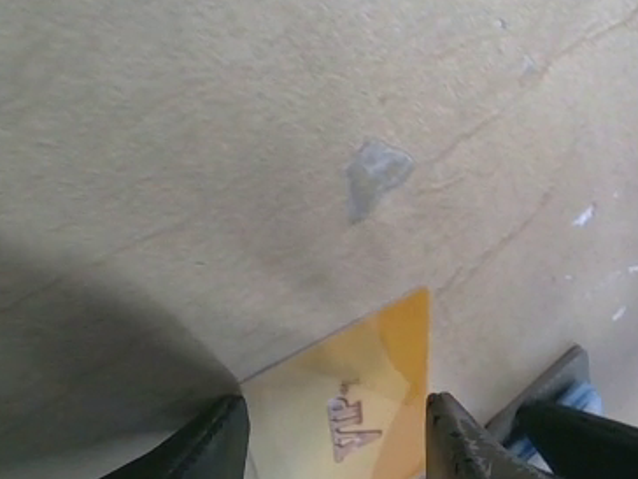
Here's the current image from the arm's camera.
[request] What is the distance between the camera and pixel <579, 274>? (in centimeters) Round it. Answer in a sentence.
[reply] Pixel <579, 274> has a depth from the camera of 21 cm.
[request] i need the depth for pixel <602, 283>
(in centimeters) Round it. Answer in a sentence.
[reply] As far as I can tell, pixel <602, 283> is 22 cm from the camera.
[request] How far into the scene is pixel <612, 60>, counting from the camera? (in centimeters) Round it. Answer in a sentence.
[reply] Pixel <612, 60> sits 16 cm from the camera.
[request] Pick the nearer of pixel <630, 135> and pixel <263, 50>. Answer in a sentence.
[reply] From the camera's viewpoint, the closer of pixel <630, 135> and pixel <263, 50> is pixel <263, 50>.
